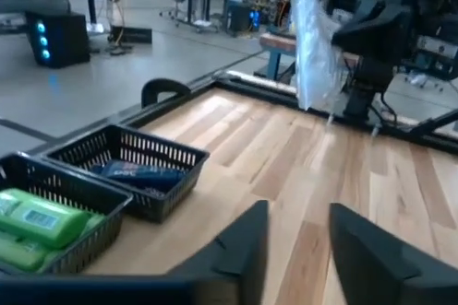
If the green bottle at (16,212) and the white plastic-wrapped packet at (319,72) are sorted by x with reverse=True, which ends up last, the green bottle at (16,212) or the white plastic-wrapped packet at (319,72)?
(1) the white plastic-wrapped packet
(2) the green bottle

(2)

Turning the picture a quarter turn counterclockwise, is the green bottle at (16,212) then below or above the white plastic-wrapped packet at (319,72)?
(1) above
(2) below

(2)

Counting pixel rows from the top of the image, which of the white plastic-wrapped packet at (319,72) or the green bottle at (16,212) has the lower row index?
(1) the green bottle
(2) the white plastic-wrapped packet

(2)

